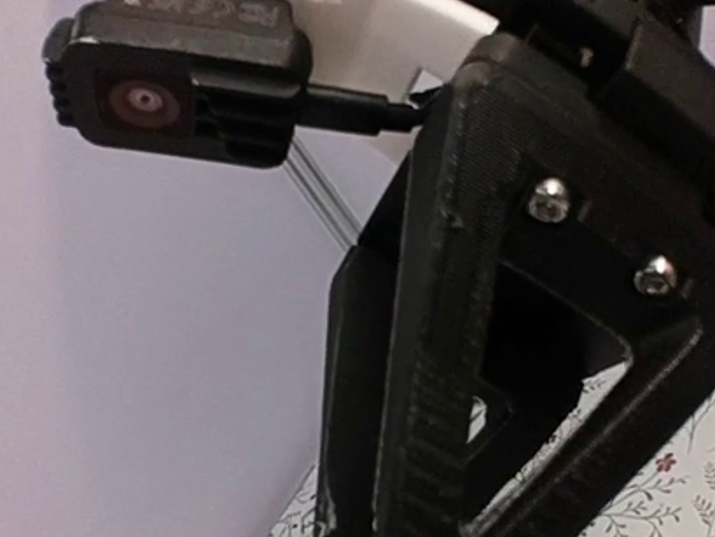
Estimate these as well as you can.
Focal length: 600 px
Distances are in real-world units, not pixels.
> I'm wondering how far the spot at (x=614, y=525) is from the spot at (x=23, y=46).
roughly 78.2 cm
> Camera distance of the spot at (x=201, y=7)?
The camera is 10.6 cm from the spot at (x=201, y=7).
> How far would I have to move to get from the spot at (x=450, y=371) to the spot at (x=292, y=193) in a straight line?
I get 80.2 cm.
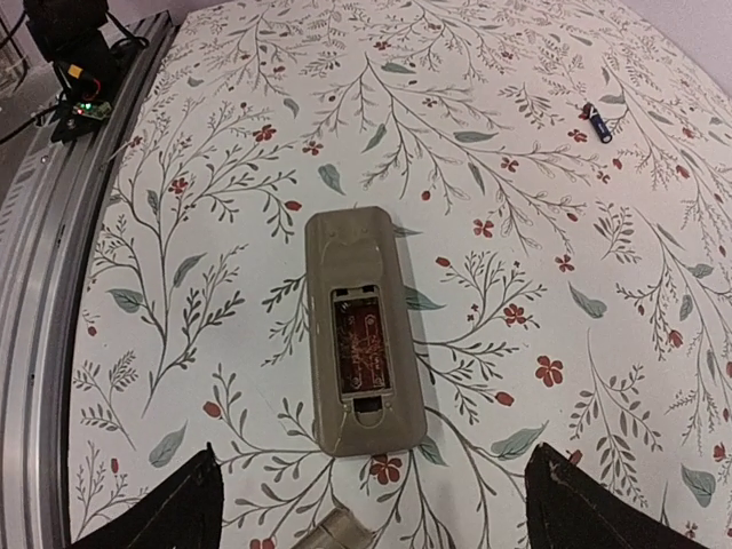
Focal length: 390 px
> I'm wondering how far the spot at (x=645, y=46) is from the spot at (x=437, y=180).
roughly 42.4 cm
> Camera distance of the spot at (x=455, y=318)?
The camera is 20.0 cm from the spot at (x=455, y=318).
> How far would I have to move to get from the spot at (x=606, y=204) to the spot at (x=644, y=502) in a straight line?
I get 19.2 cm.
